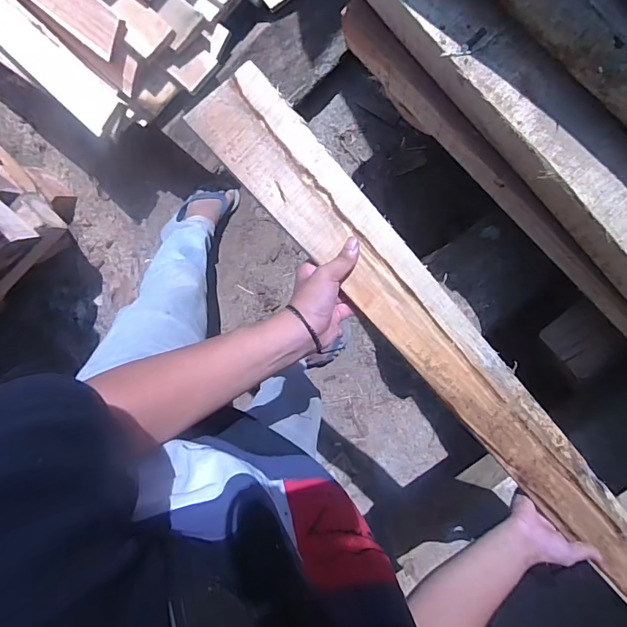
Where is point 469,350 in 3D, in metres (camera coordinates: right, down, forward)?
(0.196, 0.046, 0.532)

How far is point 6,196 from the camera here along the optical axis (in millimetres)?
997

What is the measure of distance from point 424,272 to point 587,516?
0.47m

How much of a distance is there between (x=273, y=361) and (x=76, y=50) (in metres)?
0.92

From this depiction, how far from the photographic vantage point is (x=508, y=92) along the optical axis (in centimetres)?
54.1

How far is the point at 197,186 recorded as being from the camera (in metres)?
1.25

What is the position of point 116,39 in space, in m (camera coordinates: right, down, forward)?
(-0.403, -0.565, 0.884)

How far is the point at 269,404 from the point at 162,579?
63.5 centimetres

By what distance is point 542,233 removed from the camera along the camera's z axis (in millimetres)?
688

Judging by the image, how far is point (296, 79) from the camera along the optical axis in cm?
106.6

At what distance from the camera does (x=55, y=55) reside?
94.6 cm

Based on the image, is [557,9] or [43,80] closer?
[557,9]

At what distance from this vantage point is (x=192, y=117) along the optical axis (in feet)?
1.38

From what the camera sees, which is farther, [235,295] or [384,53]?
[235,295]

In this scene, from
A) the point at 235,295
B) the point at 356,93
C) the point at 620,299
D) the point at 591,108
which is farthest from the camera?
the point at 235,295

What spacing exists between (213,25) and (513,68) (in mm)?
700

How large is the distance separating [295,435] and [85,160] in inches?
40.78

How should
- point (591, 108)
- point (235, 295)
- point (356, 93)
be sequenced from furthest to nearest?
point (235, 295)
point (356, 93)
point (591, 108)

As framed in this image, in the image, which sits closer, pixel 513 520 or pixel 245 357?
pixel 245 357

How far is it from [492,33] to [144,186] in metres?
1.02

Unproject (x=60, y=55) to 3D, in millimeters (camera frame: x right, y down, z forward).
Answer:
(-547, -562, 945)

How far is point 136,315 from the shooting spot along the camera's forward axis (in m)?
0.68

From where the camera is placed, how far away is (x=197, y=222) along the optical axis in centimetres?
112.8
